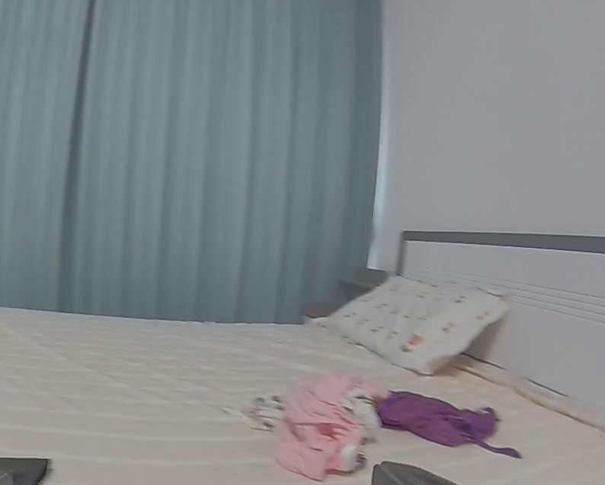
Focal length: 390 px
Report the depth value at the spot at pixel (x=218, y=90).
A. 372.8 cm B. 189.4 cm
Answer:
B.
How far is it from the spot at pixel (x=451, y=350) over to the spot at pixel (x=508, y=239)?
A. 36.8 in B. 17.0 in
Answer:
B.
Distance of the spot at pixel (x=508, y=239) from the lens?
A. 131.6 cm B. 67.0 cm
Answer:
A.
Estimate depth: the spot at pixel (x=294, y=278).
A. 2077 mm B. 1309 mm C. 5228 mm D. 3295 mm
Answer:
A.
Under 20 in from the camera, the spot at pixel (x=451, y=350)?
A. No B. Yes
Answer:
A.
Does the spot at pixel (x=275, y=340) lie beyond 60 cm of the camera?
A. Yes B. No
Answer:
A.
